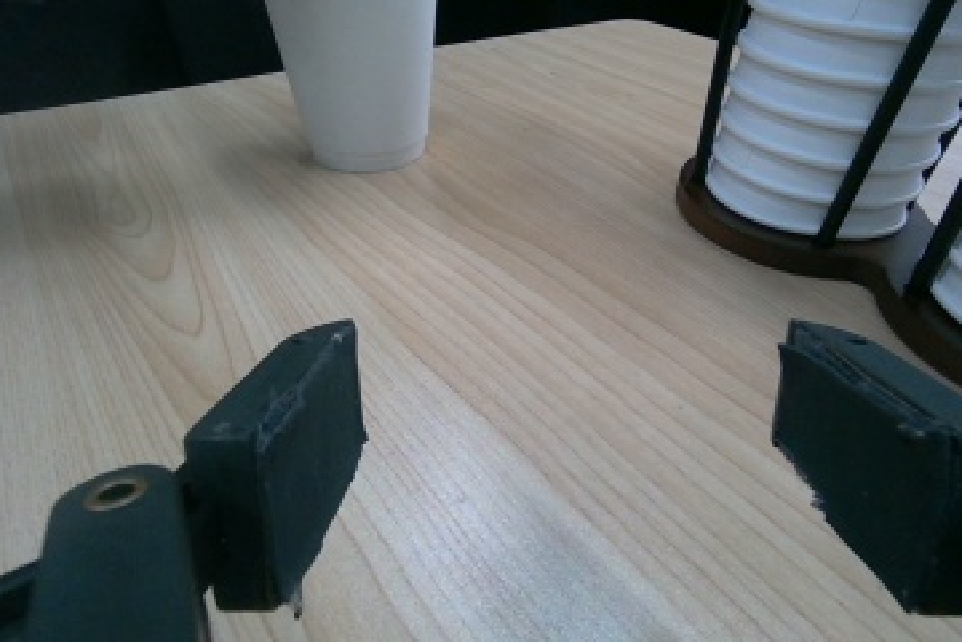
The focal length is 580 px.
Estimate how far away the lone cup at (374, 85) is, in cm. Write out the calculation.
Real span ≈ 6.4 cm
Edges: (292, 85), (431, 85)
Span in the image = 431 - 292 = 139 px
Depth = focal length * real span / span in the image = 580 * 6.4 / 139 = 26.7 cm
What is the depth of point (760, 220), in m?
0.238
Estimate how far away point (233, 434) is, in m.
0.063
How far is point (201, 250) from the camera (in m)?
0.232
